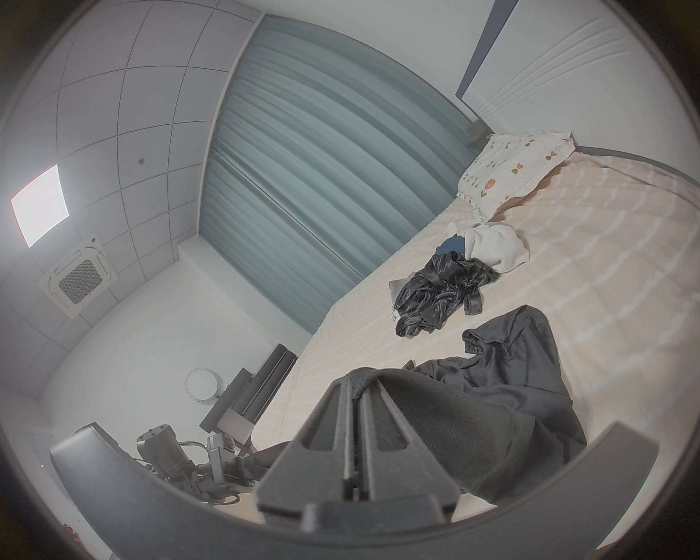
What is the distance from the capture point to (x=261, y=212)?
81.49 inches

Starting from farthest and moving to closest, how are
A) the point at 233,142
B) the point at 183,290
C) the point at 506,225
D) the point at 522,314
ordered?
the point at 183,290, the point at 233,142, the point at 506,225, the point at 522,314

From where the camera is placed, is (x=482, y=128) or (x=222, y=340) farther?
(x=222, y=340)

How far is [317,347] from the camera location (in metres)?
1.30

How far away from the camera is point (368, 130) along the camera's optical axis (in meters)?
1.26

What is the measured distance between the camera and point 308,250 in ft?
7.06

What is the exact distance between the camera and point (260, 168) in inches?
68.46

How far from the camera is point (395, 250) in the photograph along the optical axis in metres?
1.78

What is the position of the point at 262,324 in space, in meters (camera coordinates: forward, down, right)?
(2.776, 0.695, -1.362)

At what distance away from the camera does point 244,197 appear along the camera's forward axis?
2019 millimetres

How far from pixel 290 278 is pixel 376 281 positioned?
1582mm

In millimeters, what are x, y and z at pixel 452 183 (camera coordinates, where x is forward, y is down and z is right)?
(1274, -766, 821)

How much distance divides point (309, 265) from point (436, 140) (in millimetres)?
1837

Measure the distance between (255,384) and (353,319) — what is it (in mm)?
2143

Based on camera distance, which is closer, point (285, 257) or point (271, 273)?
point (285, 257)

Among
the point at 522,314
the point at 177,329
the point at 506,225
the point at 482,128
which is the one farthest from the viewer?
the point at 177,329

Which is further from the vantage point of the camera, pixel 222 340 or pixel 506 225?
pixel 222 340

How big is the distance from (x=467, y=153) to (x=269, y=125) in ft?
5.88

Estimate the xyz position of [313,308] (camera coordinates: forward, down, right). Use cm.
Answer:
(273.4, 40.8, -52.2)

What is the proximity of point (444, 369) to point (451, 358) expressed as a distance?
0.114 ft

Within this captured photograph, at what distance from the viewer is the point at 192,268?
8.534 ft

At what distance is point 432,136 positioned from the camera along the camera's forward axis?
113.5 centimetres

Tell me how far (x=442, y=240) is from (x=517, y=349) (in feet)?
2.23
